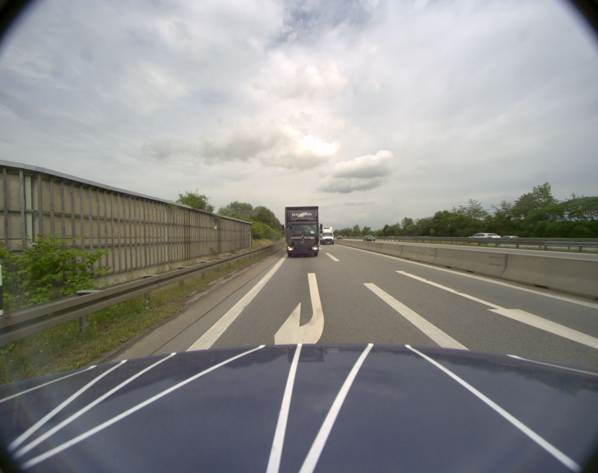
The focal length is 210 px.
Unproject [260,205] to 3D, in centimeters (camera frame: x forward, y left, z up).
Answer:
(6287, 1191, 990)

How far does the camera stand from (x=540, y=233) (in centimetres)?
3905

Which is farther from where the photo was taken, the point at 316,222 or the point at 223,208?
the point at 223,208

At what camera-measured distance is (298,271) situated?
1008 centimetres

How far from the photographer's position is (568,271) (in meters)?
5.05

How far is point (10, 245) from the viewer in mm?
4091

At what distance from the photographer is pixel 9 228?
13.3 ft

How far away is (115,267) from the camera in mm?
6165

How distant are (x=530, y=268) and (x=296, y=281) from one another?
6876mm

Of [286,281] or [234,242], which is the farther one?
[234,242]

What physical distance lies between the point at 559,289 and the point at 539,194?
58542 mm

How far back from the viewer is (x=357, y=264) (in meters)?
11.6

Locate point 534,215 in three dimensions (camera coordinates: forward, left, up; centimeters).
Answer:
(4046, -4520, 445)

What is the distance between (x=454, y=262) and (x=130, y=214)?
12278 millimetres

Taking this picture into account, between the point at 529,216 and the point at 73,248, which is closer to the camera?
the point at 73,248

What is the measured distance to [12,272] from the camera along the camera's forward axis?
3.95 metres

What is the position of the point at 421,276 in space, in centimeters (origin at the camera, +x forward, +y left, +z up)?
(804, -465, -143)

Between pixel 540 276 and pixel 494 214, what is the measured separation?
67.3 metres

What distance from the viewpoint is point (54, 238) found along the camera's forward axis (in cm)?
469

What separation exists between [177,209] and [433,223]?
274 feet

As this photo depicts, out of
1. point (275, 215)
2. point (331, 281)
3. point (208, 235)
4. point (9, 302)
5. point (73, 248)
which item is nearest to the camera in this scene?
point (9, 302)

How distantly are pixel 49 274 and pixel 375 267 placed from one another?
10.7 m

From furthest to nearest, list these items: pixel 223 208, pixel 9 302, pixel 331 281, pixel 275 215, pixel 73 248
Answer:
pixel 275 215 > pixel 223 208 > pixel 331 281 > pixel 73 248 > pixel 9 302
